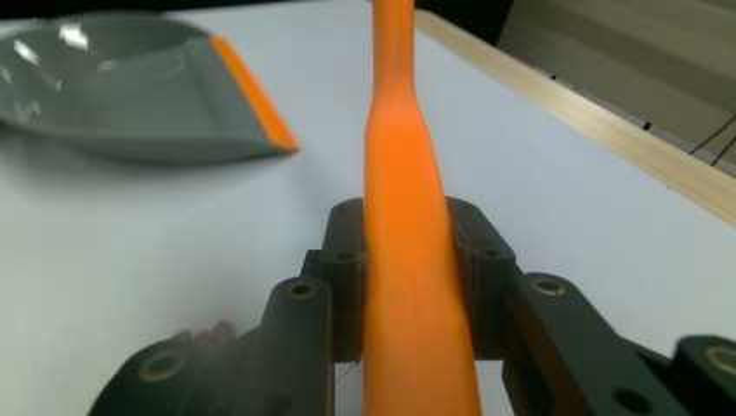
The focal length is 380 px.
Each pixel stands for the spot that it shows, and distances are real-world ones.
distance between the spot at (x=624, y=357) and the spot at (x=457, y=319): 29 millimetres
the spot at (x=122, y=201) depth from viewpoint: 188 millimetres
the spot at (x=526, y=319) depth (from camera): 64 millimetres
distance camera to the spot at (x=502, y=42): 1439 millimetres
the spot at (x=601, y=99) distance from viewpoint: 1223 millimetres
the spot at (x=414, y=260) camera range: 81 millimetres
